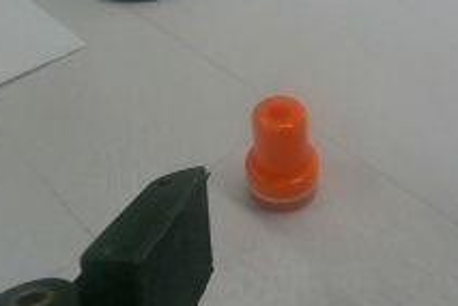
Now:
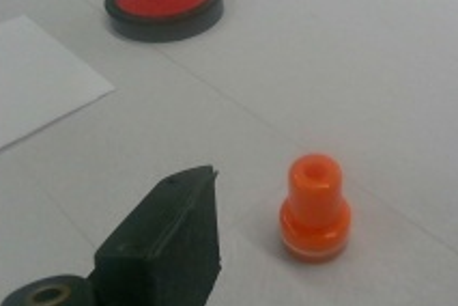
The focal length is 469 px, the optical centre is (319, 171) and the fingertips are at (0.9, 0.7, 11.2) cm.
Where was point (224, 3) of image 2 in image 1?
out of view
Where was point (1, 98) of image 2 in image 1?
out of view
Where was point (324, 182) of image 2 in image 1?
[287, 122]
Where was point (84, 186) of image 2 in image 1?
[50, 137]
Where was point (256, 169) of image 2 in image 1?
[227, 122]
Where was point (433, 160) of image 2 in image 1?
[408, 117]
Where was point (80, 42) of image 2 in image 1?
[52, 0]
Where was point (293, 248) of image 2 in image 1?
[259, 196]
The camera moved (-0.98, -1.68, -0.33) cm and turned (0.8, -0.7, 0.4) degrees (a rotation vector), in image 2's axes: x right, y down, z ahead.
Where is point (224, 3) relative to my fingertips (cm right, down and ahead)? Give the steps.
Match in image 1: out of view, so can't triangulate
Depth by eye: about 29.8 cm
Right of the camera = (x - centre x) * depth / focal length = (224 - 319) * 29.8 / 469 = -6.0 cm
Down from the camera = (y - centre y) * depth / focal length = (3 - 171) * 29.8 / 469 = -10.7 cm
Offset = (right, down, depth) - fingertips = (-6.0, -10.7, 29.8) - (0.9, 0.7, 11.2) = (-6.9, -11.4, 18.6) cm
Between the fingers? no
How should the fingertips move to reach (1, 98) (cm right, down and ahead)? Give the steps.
Match in image 1: out of view, so can't triangulate
Depth by eye: about 23.3 cm
Right of the camera: about -16.0 cm
Down from the camera: about -3.7 cm
Offset = (right, down, depth) - fingertips = (-16.0, -3.7, 23.3) - (0.9, 0.7, 11.2) = (-16.9, -4.4, 12.1) cm
Between the fingers? no
